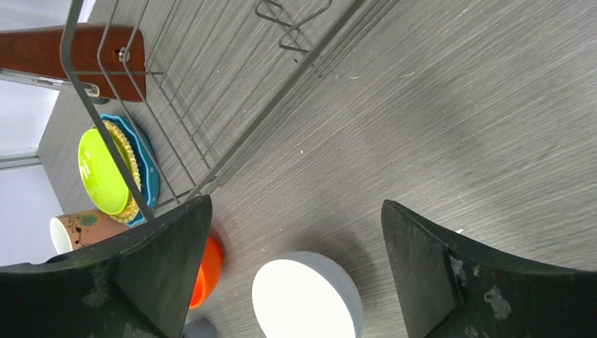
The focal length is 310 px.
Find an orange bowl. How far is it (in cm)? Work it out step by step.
Location: (210, 267)
Edge pixels: (200, 304), (217, 243)
Span in the image = √((217 - 200)² + (304 - 243)²) = 63 px
Real span ≈ 8.2 cm
Distance = focal length × real span / span in the image = 310 × 8.2 / 63 = 40.3 cm
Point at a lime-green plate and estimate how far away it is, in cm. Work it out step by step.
Location: (104, 184)
Edge pixels: (80, 139), (119, 212)
Span in the image = √((119 - 80)² + (212 - 139)²) = 83 px
Real span ≈ 14.7 cm
Distance = focal length × real span / span in the image = 310 × 14.7 / 83 = 54.9 cm
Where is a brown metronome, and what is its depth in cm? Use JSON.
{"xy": [29, 46], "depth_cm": 35.5}
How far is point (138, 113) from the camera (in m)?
0.492
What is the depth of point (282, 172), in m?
0.351
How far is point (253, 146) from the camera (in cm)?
36.7
